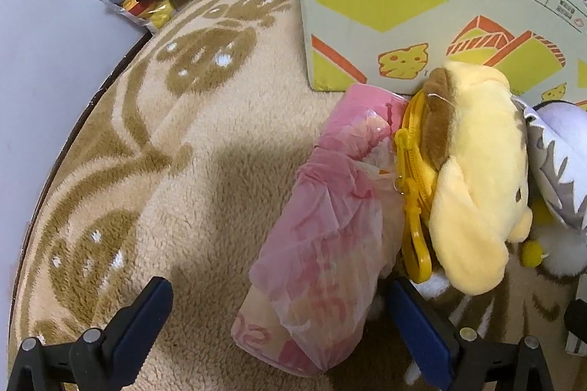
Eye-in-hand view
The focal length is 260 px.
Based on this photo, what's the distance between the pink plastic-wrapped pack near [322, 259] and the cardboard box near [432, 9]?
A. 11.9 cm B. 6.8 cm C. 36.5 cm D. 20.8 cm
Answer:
A
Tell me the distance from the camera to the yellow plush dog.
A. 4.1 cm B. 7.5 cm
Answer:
B
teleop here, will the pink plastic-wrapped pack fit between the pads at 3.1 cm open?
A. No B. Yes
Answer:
A
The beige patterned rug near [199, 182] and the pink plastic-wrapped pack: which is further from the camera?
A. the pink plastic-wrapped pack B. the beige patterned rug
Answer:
B
